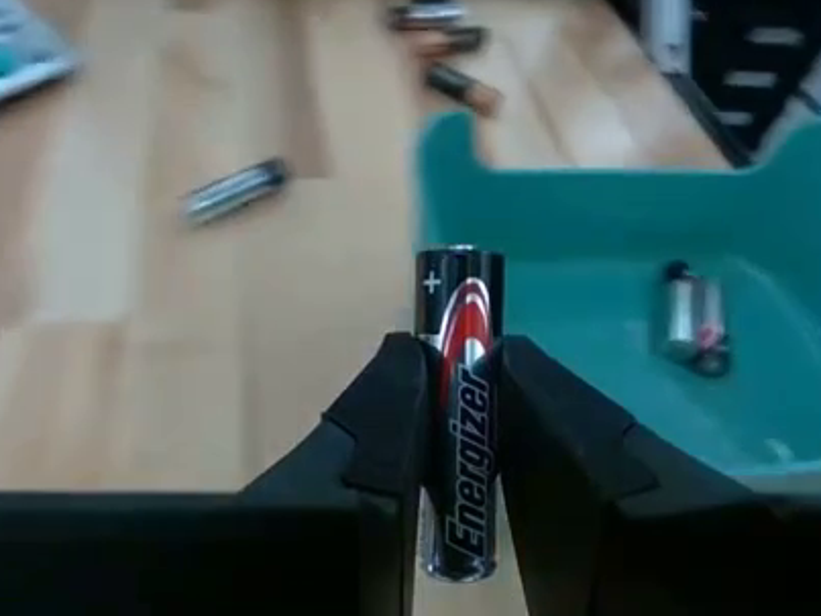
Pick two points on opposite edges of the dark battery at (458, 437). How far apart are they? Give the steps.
Real span ≈ 4.6 cm
Edge pixels: (458, 247), (458, 580)
Span in the image = 580 − 247 = 333 px
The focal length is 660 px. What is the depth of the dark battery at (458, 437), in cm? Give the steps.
Depth = focal length × real span / span in the image = 660 × 4.6 / 333 = 9.1 cm
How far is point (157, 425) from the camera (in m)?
0.23
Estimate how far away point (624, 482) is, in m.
0.06
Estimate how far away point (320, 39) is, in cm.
41.5
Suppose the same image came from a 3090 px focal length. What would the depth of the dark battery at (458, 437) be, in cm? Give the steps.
Depth = focal length × real span / span in the image = 3090 × 4.6 / 333 = 42.7 cm
